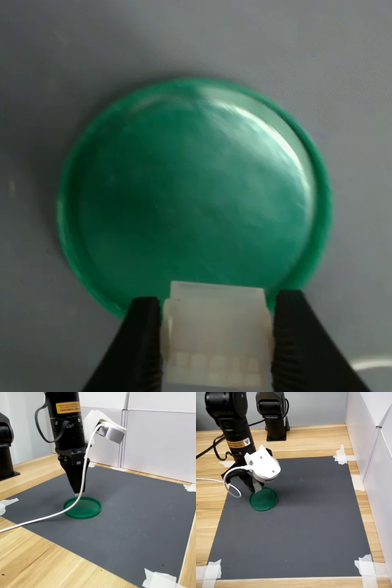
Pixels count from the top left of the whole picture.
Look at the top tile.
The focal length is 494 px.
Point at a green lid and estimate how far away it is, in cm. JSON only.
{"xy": [193, 197], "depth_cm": 15.9}
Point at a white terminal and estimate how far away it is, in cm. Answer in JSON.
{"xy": [216, 333], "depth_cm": 11.5}
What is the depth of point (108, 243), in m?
0.165
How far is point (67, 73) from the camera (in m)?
0.148
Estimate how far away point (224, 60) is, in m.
0.148
